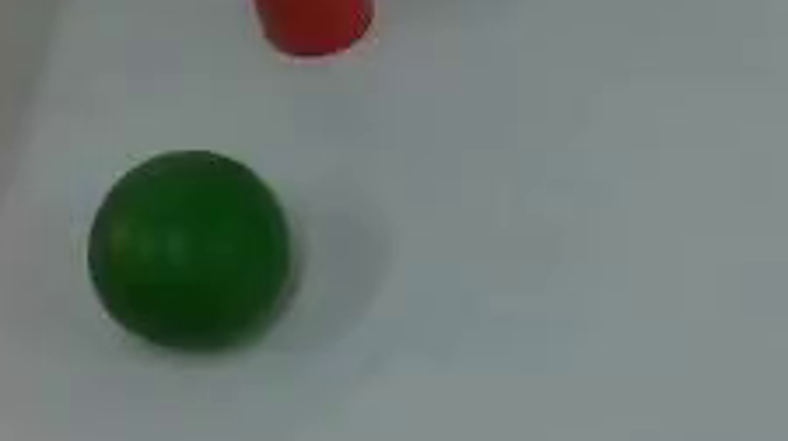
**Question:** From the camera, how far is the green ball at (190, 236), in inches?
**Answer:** 18.3 inches

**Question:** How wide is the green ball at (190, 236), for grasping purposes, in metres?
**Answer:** 0.043 metres

